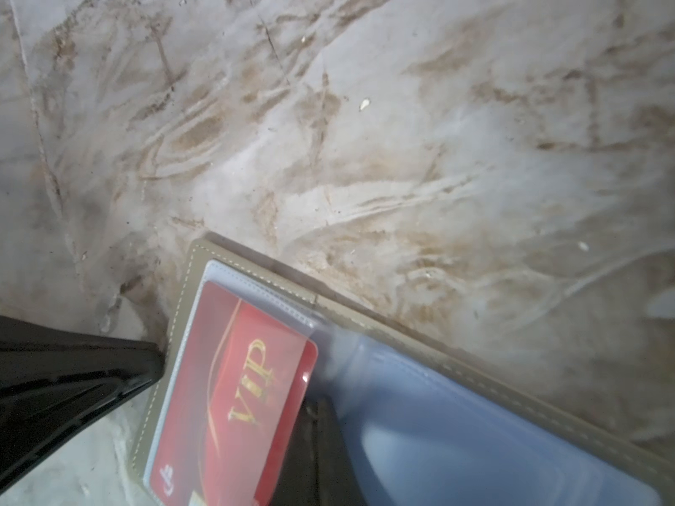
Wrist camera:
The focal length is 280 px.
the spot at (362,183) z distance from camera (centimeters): 9.9
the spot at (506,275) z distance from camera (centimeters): 8.7
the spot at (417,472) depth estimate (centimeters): 8.8
